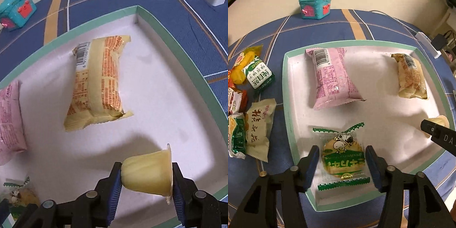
[request] How distant is the point at (217, 103) from the point at (111, 45)? Use centimetres.
[reply] Approximately 10.7 cm
[request] depth of the yellow jelly cup near (148, 174)
Use centimetres.
[reply] Approximately 9.2 cm
[request] What's the length of the vector from the yellow jelly cup near (148, 174) to the point at (33, 31)? Use centimetres.
[reply] Approximately 30.4 cm
[request] Find the distance between the point at (164, 202) and the camera. Use centimetres.
[reply] Approximately 11.7 cm
[request] Distance between the yellow-orange packet near (98, 84) and the point at (37, 185) please
Use centimetres.
[reply] Approximately 13.6 cm
[request] Q: distance between the point at (217, 147) and the point at (164, 202)? Use centimetres.
[reply] Approximately 7.4 cm
[request] How far is the point at (33, 31) beyond the point at (217, 103) as seen from the camera? Use centimetres.
[reply] Approximately 12.1 cm
[request] Distance of the yellow-orange packet near (98, 84) from camera < 6 cm? Write 1 for yes and 0 for no.
[reply] 0
